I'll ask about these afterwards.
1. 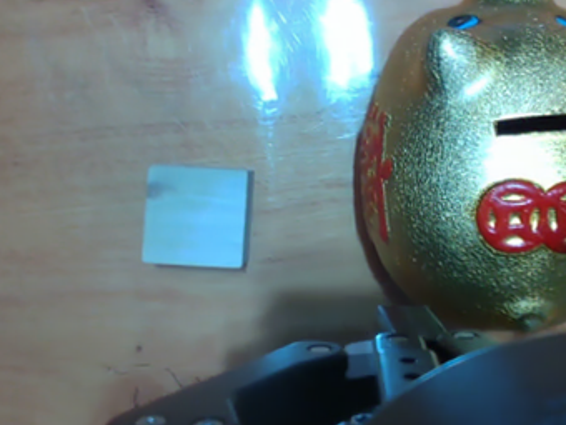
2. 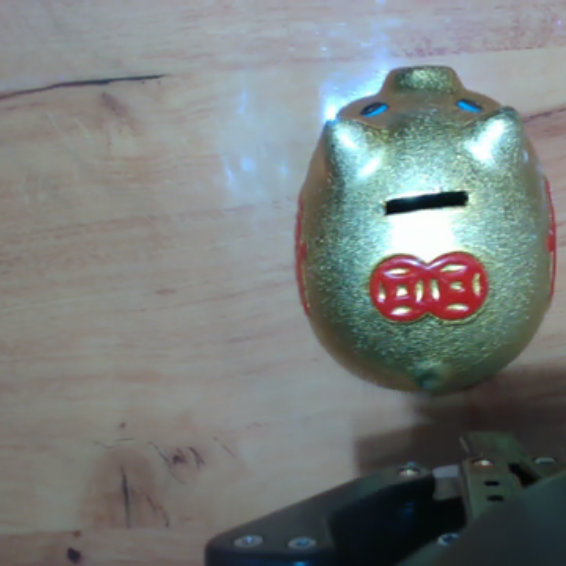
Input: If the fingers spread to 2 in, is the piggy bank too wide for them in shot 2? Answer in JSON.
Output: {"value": true}
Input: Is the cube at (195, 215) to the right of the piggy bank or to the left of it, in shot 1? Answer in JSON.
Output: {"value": "left"}
